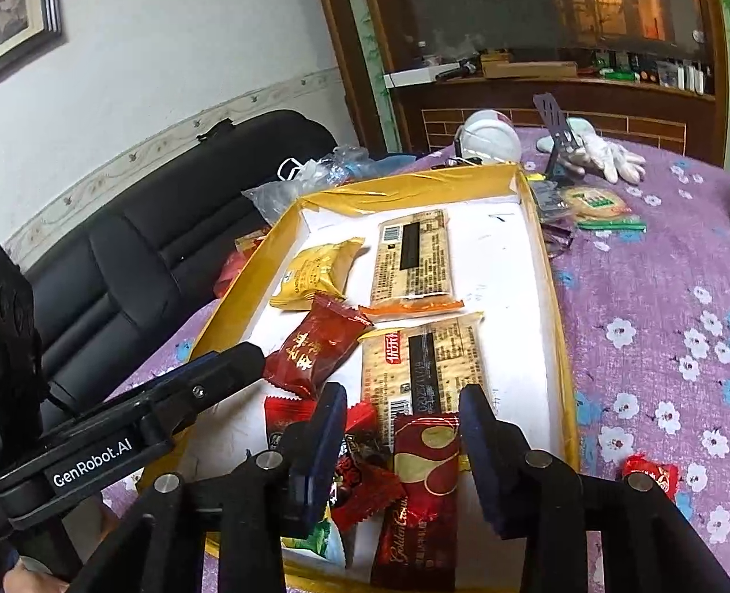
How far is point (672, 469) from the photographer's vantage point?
0.372 feet

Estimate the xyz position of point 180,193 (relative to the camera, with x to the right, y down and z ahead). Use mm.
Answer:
(-616, -337, 1029)

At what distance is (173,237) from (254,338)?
91.2 cm

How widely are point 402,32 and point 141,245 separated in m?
1.29

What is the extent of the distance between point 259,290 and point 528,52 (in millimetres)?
1334

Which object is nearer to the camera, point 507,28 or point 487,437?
point 487,437

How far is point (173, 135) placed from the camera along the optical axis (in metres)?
1.13

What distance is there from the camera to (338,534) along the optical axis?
14.2cm

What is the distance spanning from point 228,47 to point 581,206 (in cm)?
153.6

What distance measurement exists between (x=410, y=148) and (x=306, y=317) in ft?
4.55

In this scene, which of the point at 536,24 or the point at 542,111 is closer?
the point at 542,111

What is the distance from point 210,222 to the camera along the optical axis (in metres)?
1.08

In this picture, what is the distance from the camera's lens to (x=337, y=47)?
1.31 m

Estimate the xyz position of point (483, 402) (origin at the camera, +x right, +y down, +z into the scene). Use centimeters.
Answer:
(3.6, 3.3, 10.2)

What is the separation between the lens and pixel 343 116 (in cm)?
170.4

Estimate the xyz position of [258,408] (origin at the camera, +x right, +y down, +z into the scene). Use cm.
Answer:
(-7.4, 7.6, 22.6)

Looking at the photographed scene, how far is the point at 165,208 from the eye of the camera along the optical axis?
99.0 cm

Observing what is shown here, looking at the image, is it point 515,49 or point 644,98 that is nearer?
point 644,98

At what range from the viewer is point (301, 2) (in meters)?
1.31

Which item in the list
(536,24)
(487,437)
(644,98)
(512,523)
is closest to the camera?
(512,523)

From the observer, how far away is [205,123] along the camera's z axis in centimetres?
121.2

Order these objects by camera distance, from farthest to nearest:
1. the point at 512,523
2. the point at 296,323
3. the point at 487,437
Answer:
the point at 296,323
the point at 487,437
the point at 512,523

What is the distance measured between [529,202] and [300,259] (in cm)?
19.1
